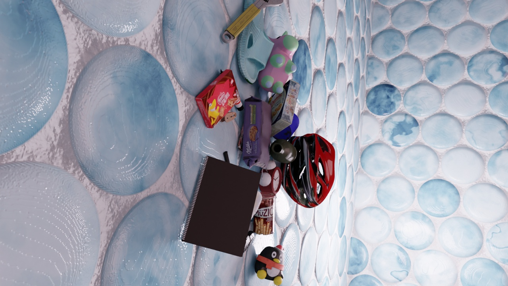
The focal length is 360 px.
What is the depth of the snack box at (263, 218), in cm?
114.7
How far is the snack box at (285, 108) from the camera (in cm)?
114.3
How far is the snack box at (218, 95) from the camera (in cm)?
89.8
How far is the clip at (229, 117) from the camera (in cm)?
95.7
